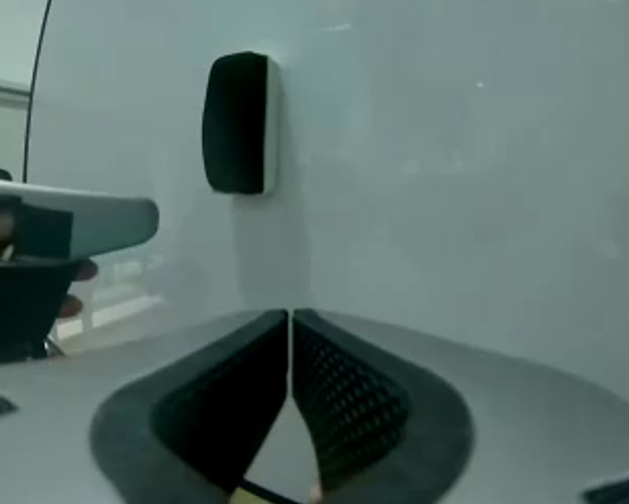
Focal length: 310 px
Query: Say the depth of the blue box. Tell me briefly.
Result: I don't see the blue box anywhere in the frame.
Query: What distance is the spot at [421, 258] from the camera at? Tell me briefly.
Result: The camera is 8 in from the spot at [421, 258].
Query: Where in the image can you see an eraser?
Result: [235, 123]
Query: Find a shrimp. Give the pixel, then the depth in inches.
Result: The camera can't see the shrimp from here.
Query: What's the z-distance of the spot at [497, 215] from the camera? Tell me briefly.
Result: 7 in from the camera.
